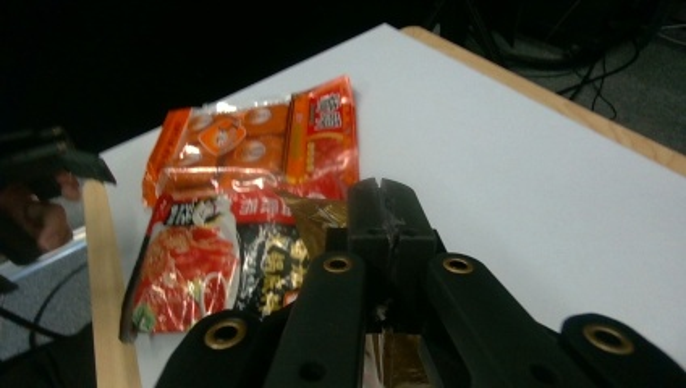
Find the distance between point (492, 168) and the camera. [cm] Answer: The depth is 36.9 centimetres.
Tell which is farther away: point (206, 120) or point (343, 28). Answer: The more distant is point (343, 28).
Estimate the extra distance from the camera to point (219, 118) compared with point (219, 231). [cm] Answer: Approximately 13.3 centimetres.
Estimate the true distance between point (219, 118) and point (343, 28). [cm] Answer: 102.1 centimetres
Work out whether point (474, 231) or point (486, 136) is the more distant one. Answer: Point (486, 136) is more distant.
